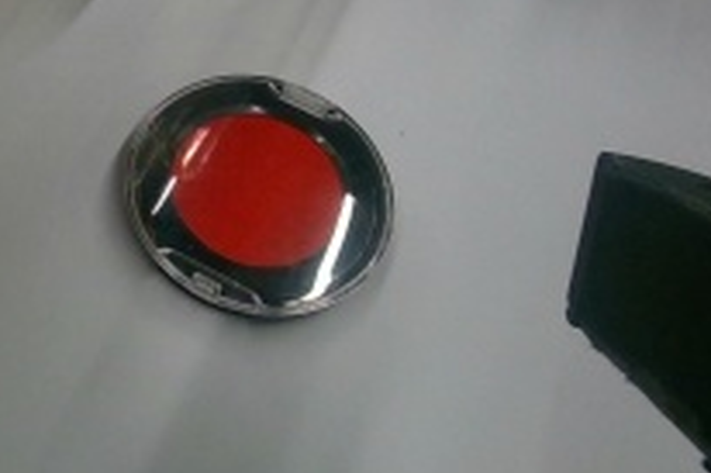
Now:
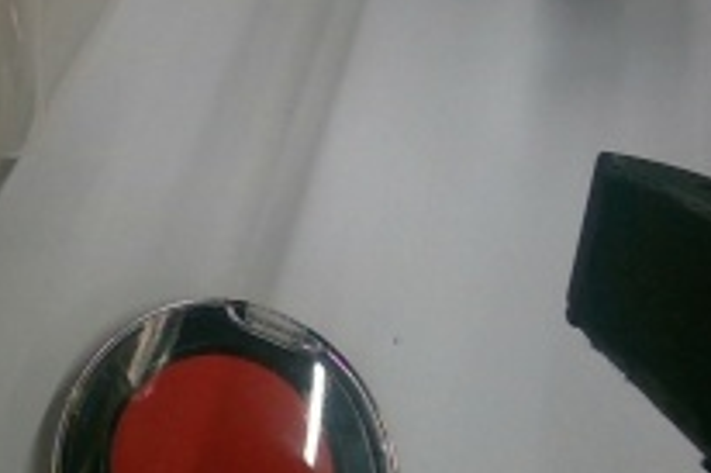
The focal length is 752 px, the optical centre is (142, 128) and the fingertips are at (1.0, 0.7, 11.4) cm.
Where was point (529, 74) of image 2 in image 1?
out of view
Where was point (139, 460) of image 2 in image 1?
[195, 181]
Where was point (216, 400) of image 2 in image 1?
[256, 144]
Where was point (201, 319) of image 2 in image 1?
[248, 89]
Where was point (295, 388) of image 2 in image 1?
[318, 142]
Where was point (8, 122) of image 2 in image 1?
out of view
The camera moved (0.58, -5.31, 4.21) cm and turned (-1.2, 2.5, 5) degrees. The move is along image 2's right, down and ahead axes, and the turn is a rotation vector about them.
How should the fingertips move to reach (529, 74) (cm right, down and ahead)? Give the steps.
In image 1: out of view, so can't triangulate
Estimated depth ≈ 20.1 cm
Right of the camera = (x − centre x) × depth ÷ focal length = (529 − 142) × 20.1 ÷ 752 = 10.3 cm
Down from the camera = (y − centre y) × depth ÷ focal length = (74 − 128) × 20.1 ÷ 752 = -1.4 cm
From the fingertips = (right, down, depth) − fingertips = (10.3, -1.4, 20.1) − (1.0, 0.7, 11.4) = (9.3, -2.1, 8.7) cm
Would closing now pinch that exact spot? no
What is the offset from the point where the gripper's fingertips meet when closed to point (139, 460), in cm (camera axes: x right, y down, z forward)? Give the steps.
In image 1: (195, 181)
Lens distortion: small
Corrected for the turn = (195, 181) rotated by (1.2, -2.5, -5) degrees = (166, 162)
Shift in y = 162 − 460 = -298 px
Pixels from centre = 162 − 128 = 34 px
Depth = (focal length × move down − pixels from centre × move ahead) ÷ shift = (752 × (-5.31) − 34 × 4.21) ÷ (-298) = (-3993.12 − 143.14) ÷ (-298) = -4136.26 ÷ (-298) = 13.9 cm
Right of the camera = (x − centre x) × depth ÷ focal length = (139 − 142) × 13.9 ÷ 752 = -0.1 cm
Down from the camera = (y − centre y) × depth ÷ focal length = (460 − 128) × 13.9 ÷ 752 = 6.1 cm
From the fingertips = (right, down, depth) − fingertips = (-0.1, 6.1, 13.9) − (1.0, 0.7, 11.4) = (-1.1, 5.4, 2.5) cm
Would closing now pinch that exact spot? no
